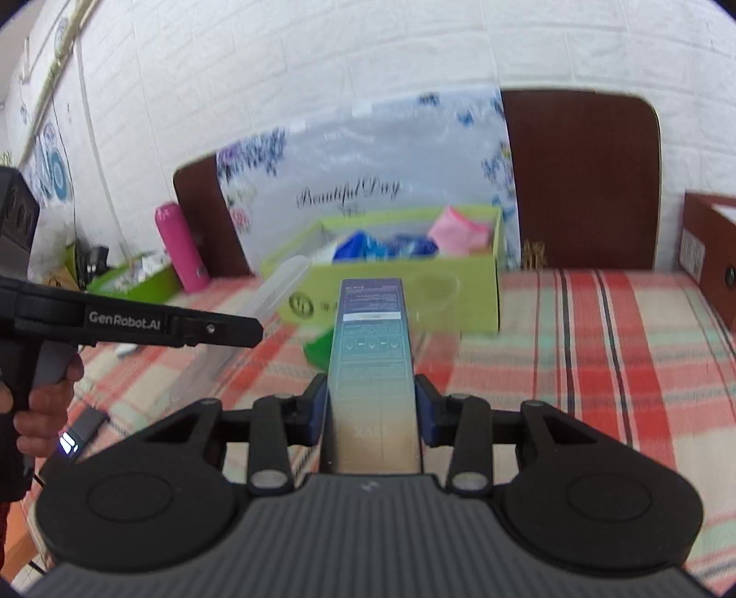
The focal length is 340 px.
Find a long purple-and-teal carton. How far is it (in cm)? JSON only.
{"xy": [371, 350], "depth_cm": 14.1}
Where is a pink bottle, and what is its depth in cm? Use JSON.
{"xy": [180, 249], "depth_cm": 61.8}
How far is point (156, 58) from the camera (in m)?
0.488
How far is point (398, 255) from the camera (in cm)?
41.2
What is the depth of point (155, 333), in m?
0.119
